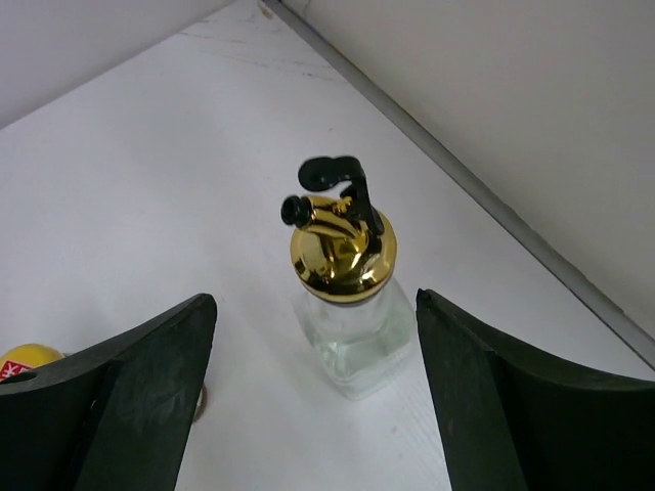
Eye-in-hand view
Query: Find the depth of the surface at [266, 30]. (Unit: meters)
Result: 0.569 m
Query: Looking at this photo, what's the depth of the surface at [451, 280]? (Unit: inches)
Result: 15.5 in
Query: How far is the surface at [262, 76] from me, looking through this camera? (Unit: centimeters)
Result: 53.1 cm
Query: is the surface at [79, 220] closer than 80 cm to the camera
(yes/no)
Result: Yes
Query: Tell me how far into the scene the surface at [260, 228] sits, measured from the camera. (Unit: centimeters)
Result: 43.7 cm
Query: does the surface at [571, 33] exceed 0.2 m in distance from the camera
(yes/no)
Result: Yes
